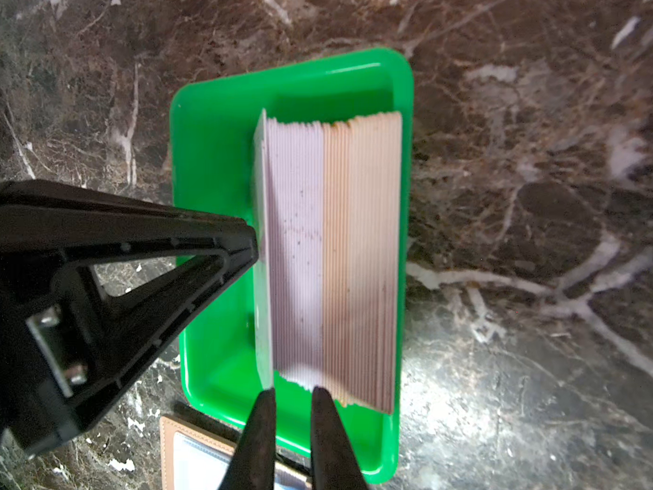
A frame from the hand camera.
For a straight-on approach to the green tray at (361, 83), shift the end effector 0.023 meters to the right and 0.080 meters up.
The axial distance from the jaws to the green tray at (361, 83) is 0.044 meters.
